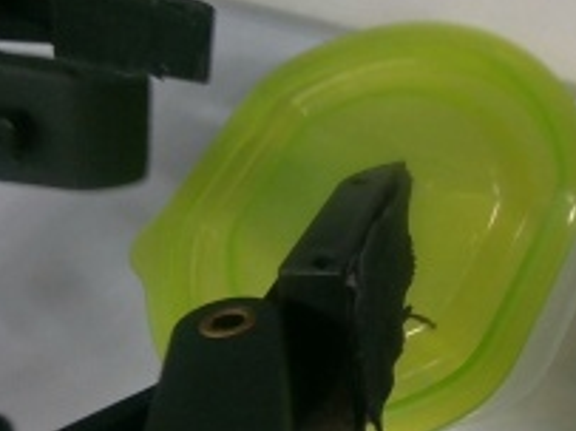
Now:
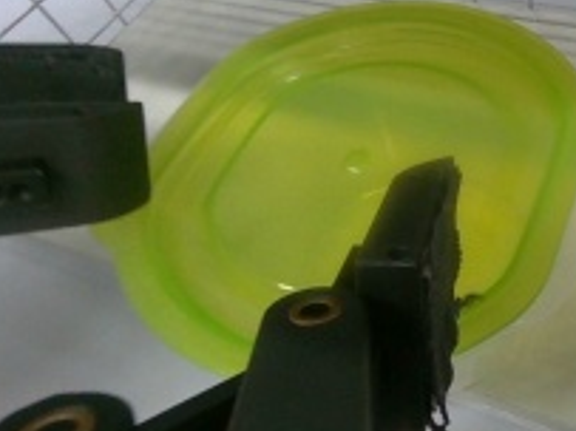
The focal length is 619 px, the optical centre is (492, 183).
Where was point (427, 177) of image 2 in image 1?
on the gripper
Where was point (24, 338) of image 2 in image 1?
[246, 82]
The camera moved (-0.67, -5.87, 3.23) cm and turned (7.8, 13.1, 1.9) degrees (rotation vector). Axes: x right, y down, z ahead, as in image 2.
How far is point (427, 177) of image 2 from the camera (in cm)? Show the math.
In image 1: it moves with the camera, so can't triangulate
Estimated depth ~ 9.5 cm
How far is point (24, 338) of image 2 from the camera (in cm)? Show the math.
In image 1: (246, 82)
Lens distortion: too large to triangulate
Estimated depth ~ 21.1 cm
